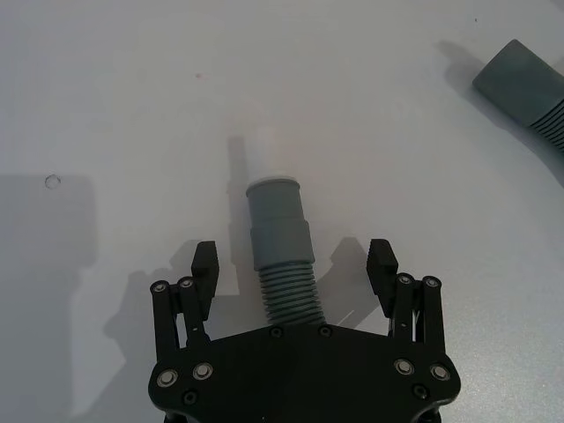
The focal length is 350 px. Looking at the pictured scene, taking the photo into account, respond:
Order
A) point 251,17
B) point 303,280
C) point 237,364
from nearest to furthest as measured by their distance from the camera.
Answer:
1. point 237,364
2. point 303,280
3. point 251,17

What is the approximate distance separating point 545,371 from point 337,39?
0.712 ft

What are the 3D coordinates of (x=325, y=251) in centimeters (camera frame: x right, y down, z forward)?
(2.3, 2.0, 18.1)

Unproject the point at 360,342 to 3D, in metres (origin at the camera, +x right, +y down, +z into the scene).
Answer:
(0.025, 0.040, 0.107)

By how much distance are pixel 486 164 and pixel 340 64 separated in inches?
4.14

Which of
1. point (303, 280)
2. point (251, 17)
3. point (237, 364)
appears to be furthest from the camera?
point (251, 17)

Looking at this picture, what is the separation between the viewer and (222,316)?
16.9cm

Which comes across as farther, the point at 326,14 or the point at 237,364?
the point at 326,14

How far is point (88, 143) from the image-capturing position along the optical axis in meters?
0.192

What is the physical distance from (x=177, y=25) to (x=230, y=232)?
0.452 feet

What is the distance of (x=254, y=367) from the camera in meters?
0.099

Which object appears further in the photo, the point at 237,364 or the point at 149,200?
the point at 149,200

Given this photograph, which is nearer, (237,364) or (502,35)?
(237,364)

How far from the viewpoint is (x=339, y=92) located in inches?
8.24

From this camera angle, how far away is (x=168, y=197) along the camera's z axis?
186mm

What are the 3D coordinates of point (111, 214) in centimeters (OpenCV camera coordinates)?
(-8.9, 0.1, 18.1)

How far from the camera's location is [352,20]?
22.5 centimetres

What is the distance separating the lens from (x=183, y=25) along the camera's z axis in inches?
8.52

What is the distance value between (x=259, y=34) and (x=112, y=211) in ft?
0.458

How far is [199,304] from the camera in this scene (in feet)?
0.466

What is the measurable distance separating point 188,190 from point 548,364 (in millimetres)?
203

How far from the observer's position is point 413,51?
221 mm

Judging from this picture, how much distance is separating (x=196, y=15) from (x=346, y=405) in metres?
0.230
